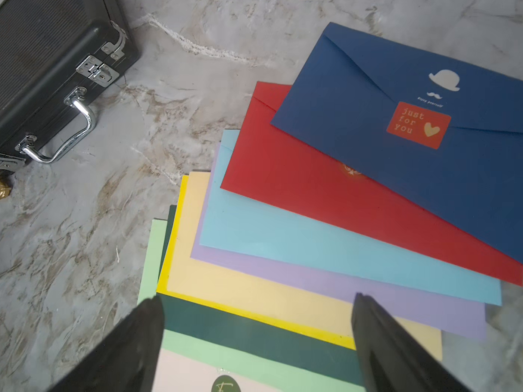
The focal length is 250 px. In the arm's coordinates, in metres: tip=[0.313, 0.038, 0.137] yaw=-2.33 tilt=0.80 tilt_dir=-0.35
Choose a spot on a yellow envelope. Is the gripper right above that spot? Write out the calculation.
Yellow envelope: pixel (301, 311)
Where the gripper would land: (316, 270)
Offset right in the image ≈ -0.013 m
Offset up in the image ≈ -0.030 m
Image right, in the arm's axes = (cos(yaw), sin(yaw)) = (cos(-2.33), sin(-2.33)) = (-0.688, -0.725)
Image up, in the arm's axes = (-sin(yaw), cos(yaw)) = (0.725, -0.688)
Move = offset right × image right + offset up × image up = -0.013 × (-0.688, -0.725) + (-0.030) × (0.725, -0.688) = (-0.013, 0.030) m
Goal = tip + move = (0.313, 0.038) + (-0.013, 0.030) = (0.300, 0.068) m
Length of the move = √((-0.013)² + 0.030²) = 0.033 m
Lined up (within 0.02 m)? 0.033 ≥ 0.02, so no
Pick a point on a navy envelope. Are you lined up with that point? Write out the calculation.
Navy envelope: pixel (520, 176)
Where the gripper would land: (316, 270)
Offset right in the image ≈ 0.140 m
Offset up in the image ≈ 0.064 m
Image right, in the arm's axes = (cos(yaw), sin(yaw)) = (cos(-2.33), sin(-2.33)) = (-0.688, -0.725)
Image up, in the arm's axes = (-sin(yaw), cos(yaw)) = (0.725, -0.688)
Move = offset right × image right + offset up × image up = 0.140 × (-0.688, -0.725) + 0.064 × (0.725, -0.688) = (-0.050, -0.146) m
Goal = tip + move = (0.313, 0.038) + (-0.050, -0.146) = (0.263, -0.108) m
Length of the move = √((-0.050)² + (-0.146)²) = 0.154 m
Lined up (within 0.02 m)? 0.154 ≥ 0.02, so no
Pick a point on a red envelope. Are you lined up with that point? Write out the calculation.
Red envelope: pixel (279, 171)
Where the gripper would land: (316, 270)
Offset right in the image ≈ -0.029 m
Offset up in the image ≈ 0.079 m
Image right, in the arm's axes = (cos(yaw), sin(yaw)) = (cos(-2.33), sin(-2.33)) = (-0.688, -0.725)
Image up, in the arm's axes = (-sin(yaw), cos(yaw)) = (0.725, -0.688)
Move = offset right × image right + offset up × image up = -0.029 × (-0.688, -0.725) + 0.079 × (0.725, -0.688) = (0.077, -0.033) m
Goal = tip + move = (0.313, 0.038) + (0.077, -0.033) = (0.390, 0.005) m
Length of the move = √(0.077² + (-0.033)²) = 0.084 m
Lined up (within 0.02 m)? 0.084 ≥ 0.02, so no
